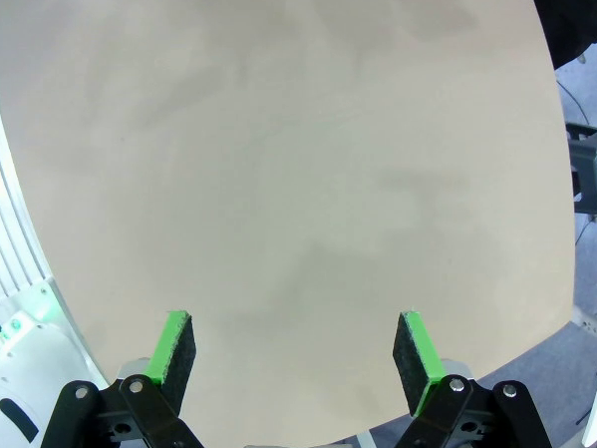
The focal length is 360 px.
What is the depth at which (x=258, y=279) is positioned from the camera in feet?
1.059

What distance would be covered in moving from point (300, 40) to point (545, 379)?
2180 mm

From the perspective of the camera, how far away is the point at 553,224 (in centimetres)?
36.7

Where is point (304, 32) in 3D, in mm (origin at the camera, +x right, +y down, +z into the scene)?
(5, -167, 283)

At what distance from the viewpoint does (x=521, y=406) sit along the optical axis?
0.251 ft

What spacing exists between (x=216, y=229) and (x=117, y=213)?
0.303 ft

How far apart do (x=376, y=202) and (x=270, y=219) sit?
0.320 ft

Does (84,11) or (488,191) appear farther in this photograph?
(488,191)

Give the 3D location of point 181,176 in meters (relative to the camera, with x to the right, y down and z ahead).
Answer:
(-0.099, -0.041, 0.294)

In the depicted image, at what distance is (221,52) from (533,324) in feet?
1.585

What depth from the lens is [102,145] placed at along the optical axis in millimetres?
277

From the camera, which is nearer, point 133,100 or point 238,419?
point 133,100

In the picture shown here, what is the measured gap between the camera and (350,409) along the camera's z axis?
1.216 ft

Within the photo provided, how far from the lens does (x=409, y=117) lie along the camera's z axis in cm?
31.3

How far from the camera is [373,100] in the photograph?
30.5 cm

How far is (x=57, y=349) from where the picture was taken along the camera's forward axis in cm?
39.4

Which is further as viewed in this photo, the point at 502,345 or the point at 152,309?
the point at 502,345

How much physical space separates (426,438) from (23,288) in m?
0.555

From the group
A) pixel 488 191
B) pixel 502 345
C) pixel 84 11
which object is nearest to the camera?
pixel 84 11

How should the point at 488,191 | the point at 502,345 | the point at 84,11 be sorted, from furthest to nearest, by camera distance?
the point at 502,345 → the point at 488,191 → the point at 84,11

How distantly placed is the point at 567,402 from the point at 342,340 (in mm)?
2437

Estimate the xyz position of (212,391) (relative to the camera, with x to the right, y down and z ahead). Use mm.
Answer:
(-90, 175, 341)

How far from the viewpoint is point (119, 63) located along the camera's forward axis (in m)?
0.265
